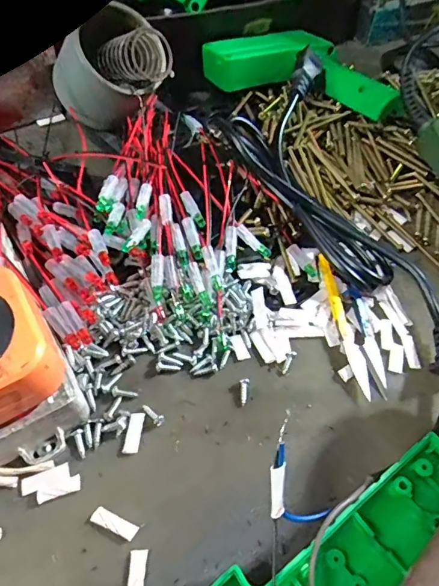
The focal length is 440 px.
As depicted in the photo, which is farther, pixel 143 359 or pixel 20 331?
pixel 143 359

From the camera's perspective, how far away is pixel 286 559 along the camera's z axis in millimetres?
198

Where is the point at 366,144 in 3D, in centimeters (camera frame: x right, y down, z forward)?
(11.2, -11.3, 33.5)

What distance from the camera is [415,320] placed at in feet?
0.874

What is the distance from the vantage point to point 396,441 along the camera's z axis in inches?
8.99

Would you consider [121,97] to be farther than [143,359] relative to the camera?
Yes

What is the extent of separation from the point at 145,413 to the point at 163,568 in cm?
7.0

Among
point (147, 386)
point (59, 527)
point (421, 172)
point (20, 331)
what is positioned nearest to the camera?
point (20, 331)

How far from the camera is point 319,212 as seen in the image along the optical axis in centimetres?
28.5

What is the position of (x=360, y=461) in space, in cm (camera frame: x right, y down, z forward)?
(7.2, 8.5, 22.3)

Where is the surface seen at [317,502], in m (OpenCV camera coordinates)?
(0.047, 0.101, 0.213)

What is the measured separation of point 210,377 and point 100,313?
7.2 centimetres

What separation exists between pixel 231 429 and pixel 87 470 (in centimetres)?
7.4

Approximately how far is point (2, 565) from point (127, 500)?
2.26 inches

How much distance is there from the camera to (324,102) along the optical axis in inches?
13.79

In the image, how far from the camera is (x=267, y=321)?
261 millimetres

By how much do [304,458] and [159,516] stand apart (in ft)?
0.252

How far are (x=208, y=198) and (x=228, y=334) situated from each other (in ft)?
0.289

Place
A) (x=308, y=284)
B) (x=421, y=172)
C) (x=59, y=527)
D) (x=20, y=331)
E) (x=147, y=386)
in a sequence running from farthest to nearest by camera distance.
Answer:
(x=421, y=172), (x=308, y=284), (x=147, y=386), (x=59, y=527), (x=20, y=331)

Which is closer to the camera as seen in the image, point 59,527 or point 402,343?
point 59,527

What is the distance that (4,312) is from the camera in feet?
0.603

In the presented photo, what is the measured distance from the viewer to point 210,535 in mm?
204

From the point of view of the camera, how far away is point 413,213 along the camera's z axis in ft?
1.028
